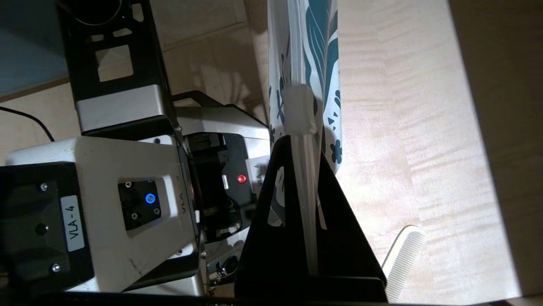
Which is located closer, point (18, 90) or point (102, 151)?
point (102, 151)

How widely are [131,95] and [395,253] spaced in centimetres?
44.9

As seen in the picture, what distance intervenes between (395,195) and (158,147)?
0.316 metres

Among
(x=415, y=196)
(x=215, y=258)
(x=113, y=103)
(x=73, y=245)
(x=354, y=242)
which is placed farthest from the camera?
(x=215, y=258)

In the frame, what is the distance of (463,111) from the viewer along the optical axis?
28.0 centimetres

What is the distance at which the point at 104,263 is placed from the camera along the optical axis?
0.222m

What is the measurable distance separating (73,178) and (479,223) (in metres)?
0.372

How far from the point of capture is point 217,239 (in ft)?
2.752

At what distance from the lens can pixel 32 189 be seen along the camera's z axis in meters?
0.198

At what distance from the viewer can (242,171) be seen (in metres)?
0.816

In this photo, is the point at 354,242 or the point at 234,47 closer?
the point at 354,242

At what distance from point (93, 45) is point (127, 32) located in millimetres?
63

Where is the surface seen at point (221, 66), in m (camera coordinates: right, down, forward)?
(-0.202, -0.343, 1.087)

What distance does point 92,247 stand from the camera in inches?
8.41

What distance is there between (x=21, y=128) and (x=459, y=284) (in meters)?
1.565

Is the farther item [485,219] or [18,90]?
[18,90]

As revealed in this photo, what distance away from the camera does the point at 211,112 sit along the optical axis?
0.835 metres

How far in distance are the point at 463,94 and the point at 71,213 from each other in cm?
37.3

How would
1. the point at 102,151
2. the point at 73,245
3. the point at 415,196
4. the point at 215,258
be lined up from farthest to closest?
the point at 215,258
the point at 415,196
the point at 102,151
the point at 73,245

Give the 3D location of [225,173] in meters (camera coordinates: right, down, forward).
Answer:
(-0.141, 0.062, 0.826)

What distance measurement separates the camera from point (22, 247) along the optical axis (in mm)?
193

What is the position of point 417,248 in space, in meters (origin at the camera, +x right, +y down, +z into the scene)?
(0.147, 0.097, 0.275)

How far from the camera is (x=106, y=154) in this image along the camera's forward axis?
0.257 meters
